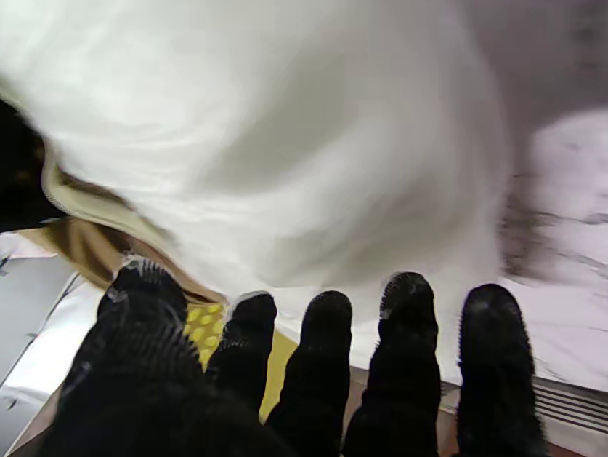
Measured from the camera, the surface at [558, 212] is 21.5 centimeters away.
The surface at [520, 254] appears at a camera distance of 26.0 centimeters.
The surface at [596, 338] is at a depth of 31.0 centimeters.
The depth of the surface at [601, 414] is 40.4 centimeters.
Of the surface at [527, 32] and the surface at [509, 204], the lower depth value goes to the surface at [527, 32].
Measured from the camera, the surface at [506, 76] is 16.3 centimeters away.
